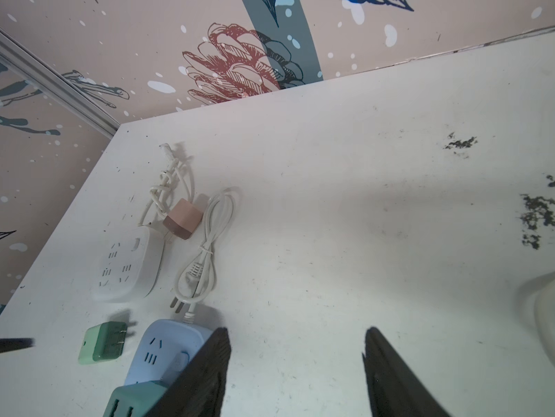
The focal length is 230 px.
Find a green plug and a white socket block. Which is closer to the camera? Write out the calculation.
Green plug: at (101, 348), depth ≈ 28.8 cm
White socket block: at (125, 275), depth ≈ 32.2 cm
Comparison: 28.8 < 32.2
Closer: green plug
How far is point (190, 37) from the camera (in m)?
0.414
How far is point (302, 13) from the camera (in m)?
0.344
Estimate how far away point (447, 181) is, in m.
0.239
